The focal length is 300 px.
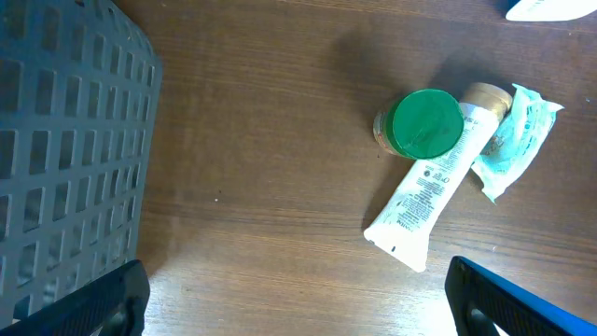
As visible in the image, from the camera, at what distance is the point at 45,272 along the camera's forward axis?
0.204 metres

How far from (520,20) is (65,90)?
0.443m

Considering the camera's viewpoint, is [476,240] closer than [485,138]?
No

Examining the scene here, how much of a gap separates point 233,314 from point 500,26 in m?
0.476

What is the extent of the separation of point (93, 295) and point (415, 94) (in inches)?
10.70

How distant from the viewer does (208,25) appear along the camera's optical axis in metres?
0.352

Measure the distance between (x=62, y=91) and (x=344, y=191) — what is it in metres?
0.283

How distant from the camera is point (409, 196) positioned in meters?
0.342

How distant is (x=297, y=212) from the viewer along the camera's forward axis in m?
0.373

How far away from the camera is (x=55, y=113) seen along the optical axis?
0.186 meters

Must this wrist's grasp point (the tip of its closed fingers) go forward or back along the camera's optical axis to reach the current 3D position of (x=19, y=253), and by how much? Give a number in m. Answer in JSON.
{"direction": "forward", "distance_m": 0.082}

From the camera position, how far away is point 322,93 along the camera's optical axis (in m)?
0.358

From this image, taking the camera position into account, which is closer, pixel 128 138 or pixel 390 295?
pixel 128 138

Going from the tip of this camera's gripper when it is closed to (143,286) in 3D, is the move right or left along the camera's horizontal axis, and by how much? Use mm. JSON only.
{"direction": "left", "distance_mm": 48}

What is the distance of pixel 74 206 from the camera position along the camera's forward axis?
22.4 centimetres

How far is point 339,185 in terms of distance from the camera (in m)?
0.369

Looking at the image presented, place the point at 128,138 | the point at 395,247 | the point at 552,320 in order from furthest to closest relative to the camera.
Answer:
the point at 395,247
the point at 128,138
the point at 552,320

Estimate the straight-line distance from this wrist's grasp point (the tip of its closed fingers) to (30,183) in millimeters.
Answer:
178

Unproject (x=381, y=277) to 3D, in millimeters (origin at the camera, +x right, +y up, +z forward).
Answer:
(102, -137, 380)

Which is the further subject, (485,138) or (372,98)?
(372,98)

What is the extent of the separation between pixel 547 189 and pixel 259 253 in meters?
0.360

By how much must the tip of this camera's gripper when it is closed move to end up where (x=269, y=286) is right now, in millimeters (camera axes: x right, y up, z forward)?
(-38, -115, 288)

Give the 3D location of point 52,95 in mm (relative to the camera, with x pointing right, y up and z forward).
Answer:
(-149, 44, 181)

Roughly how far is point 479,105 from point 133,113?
35.0 centimetres

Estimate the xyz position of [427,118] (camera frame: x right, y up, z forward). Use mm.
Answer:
(117, 46, 276)

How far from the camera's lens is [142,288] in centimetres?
9.3

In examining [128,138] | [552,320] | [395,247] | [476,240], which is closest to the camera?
[552,320]
